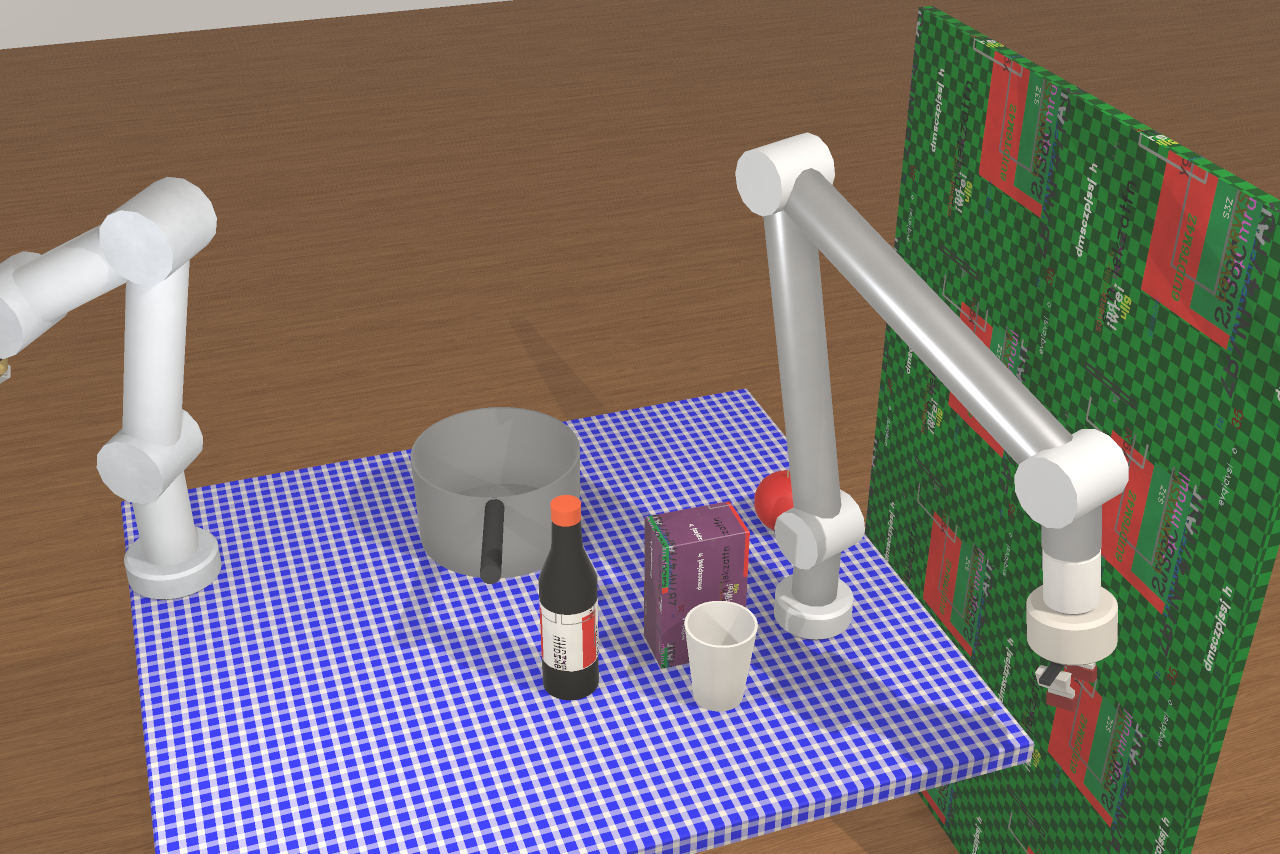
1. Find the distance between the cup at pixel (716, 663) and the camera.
about 1.50 metres
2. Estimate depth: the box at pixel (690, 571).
about 1.54 metres
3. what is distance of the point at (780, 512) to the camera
about 1.77 metres
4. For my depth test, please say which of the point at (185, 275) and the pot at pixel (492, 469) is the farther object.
the pot at pixel (492, 469)
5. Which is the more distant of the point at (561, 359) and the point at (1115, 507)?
the point at (561, 359)
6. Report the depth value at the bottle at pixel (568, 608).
about 1.50 metres
